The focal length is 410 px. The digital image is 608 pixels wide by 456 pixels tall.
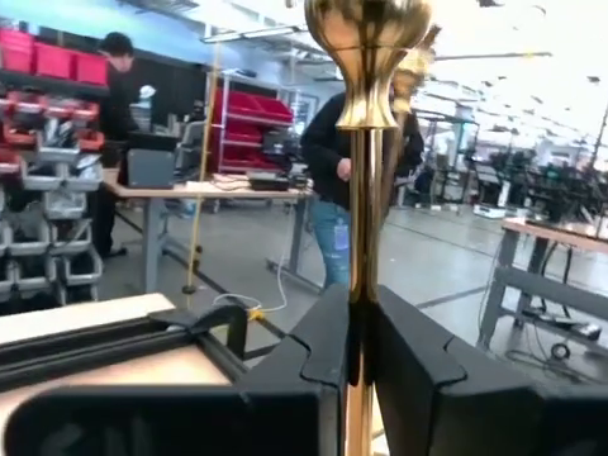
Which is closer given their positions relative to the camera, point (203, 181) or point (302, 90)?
point (203, 181)

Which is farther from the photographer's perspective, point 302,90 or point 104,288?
point 302,90

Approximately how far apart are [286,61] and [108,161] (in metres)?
3.790

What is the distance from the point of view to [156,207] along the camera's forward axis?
2.399 meters

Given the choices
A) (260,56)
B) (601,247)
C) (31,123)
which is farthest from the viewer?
(260,56)

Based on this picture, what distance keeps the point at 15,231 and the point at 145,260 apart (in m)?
0.743

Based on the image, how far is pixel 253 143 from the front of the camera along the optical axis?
5137 mm

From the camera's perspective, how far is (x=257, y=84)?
521.5 cm

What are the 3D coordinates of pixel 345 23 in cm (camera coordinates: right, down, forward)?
(0.9, -4.3, 8.5)

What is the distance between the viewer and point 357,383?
9.0 cm

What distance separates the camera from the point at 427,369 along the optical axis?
0.062m

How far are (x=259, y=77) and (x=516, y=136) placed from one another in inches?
129.73

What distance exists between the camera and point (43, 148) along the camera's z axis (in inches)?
70.09

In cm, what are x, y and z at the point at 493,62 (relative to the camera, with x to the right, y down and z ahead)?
(231.6, -201.9, 492.8)

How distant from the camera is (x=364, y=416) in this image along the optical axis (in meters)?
0.091

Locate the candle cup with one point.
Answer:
(366, 37)

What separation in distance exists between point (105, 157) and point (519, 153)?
4.794 meters

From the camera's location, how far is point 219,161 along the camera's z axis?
491.7 centimetres
